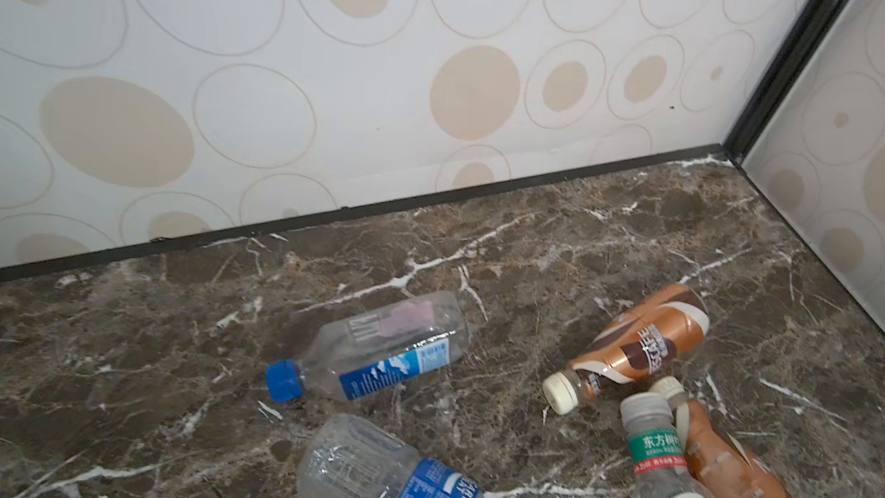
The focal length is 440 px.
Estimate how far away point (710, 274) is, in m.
0.509
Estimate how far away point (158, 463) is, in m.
0.337
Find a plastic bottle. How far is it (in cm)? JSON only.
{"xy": [370, 350], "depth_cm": 35.2}
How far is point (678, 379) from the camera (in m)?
0.430
